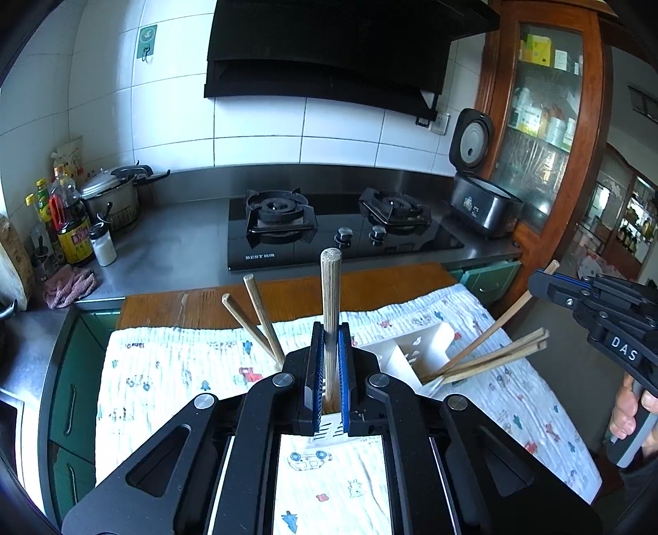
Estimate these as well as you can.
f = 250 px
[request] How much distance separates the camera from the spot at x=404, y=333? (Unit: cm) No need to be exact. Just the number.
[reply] 26
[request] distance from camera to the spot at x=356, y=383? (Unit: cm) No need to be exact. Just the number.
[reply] 8
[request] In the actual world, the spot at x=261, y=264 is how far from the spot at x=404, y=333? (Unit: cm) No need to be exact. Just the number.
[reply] 41
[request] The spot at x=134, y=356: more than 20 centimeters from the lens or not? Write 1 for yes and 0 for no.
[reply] 1
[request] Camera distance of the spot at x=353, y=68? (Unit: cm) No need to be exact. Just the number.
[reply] 66
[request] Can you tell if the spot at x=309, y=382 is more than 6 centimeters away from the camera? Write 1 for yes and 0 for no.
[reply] 1
